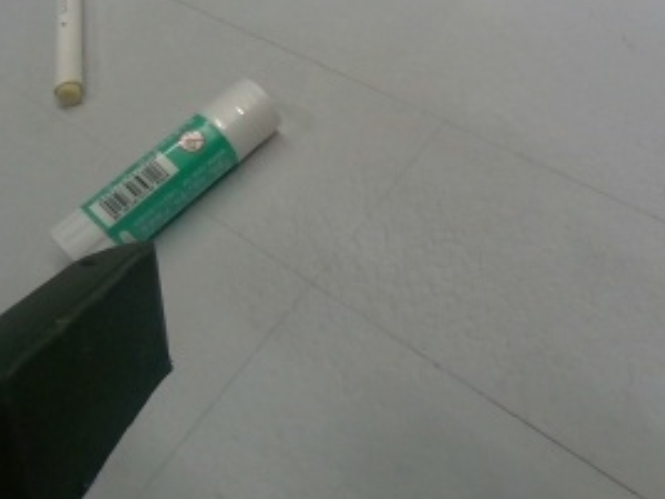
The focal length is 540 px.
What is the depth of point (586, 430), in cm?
16.9
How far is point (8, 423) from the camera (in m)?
0.055
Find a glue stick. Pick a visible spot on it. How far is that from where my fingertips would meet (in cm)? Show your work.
Where the fingertips would meet: pixel (421, 256), depth ≈ 11.2 cm
Glue stick: pixel (165, 167), depth ≈ 20.4 cm
Forward = object depth - fingertip depth = 20.4 - 11.2 = 9.2 cm
Right of the fingertips ≈ -9.0 cm
Down from the fingertips ≈ -2.8 cm
Distance = √(forward² + right² + down²) = √(9.2² + (-9.0)² + (-2.8)²) = 13.2 cm
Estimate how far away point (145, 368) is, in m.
0.082
